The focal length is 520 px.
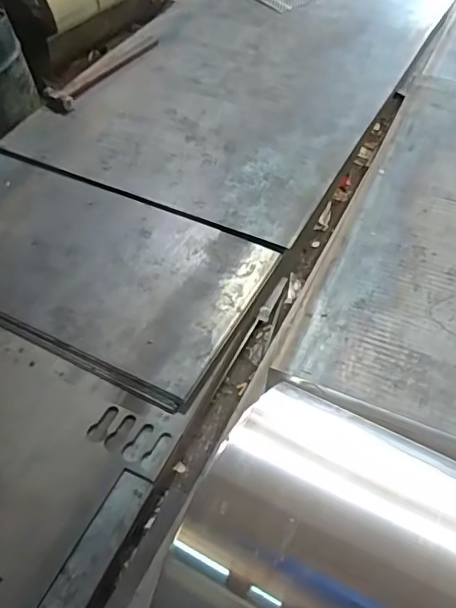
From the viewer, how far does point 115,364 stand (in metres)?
1.659

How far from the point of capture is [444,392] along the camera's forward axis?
1.546 metres

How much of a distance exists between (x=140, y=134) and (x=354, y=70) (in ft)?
3.240

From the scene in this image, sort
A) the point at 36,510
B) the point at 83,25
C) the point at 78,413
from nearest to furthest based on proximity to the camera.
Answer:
the point at 36,510 → the point at 78,413 → the point at 83,25

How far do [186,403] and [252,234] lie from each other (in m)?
0.661

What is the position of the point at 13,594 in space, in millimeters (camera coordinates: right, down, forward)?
(-528, 722, 1293)

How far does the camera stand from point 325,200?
198.5cm

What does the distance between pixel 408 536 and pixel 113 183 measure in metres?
1.670

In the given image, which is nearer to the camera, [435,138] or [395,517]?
[395,517]

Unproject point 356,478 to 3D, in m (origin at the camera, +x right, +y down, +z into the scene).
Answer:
(0.239, 0.324, 0.933)

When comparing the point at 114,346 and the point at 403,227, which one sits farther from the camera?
the point at 403,227

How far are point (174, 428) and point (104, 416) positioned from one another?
213mm

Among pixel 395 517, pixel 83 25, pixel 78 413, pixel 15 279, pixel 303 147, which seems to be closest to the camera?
pixel 395 517

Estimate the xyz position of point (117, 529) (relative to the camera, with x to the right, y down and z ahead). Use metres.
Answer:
(-0.287, 0.596, 1.361)

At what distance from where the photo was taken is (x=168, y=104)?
226.8 centimetres

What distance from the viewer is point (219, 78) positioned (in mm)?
2369

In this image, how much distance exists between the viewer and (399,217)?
195.6 cm

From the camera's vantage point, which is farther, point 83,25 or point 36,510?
point 83,25

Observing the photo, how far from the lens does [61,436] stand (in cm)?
153.9

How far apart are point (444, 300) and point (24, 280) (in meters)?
1.441

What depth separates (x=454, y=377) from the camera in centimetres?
156.0

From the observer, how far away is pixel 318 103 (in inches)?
87.42

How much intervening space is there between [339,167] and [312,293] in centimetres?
55.9
